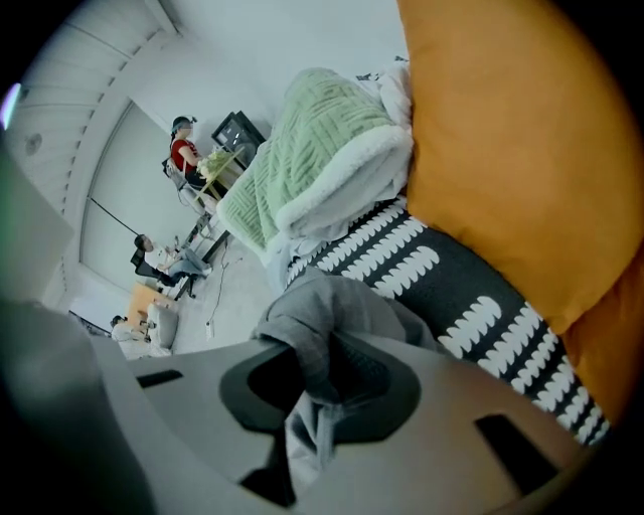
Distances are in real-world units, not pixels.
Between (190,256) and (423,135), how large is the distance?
2159 mm

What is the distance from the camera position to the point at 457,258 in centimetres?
17.9

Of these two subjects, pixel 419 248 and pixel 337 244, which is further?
pixel 337 244

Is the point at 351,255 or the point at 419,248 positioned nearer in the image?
the point at 419,248

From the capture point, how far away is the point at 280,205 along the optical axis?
28.9 cm

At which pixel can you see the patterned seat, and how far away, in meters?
(452, 291), 0.164 meters

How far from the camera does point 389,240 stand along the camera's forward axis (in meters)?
0.262

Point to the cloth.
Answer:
(332, 312)

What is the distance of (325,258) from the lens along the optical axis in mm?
325

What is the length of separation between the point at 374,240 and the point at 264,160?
0.313m

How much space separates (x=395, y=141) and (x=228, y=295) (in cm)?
140.3

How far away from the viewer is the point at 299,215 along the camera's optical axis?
278 mm

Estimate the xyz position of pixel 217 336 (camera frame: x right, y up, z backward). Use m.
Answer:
(-0.818, -0.634, -0.949)

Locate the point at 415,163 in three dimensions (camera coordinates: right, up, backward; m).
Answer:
(0.137, 0.136, -0.180)

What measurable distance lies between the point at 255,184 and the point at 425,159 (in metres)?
0.365

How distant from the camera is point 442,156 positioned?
0.133 m

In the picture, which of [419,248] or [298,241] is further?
[298,241]

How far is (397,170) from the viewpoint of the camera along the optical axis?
20.7 cm

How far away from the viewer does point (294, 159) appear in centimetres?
23.4
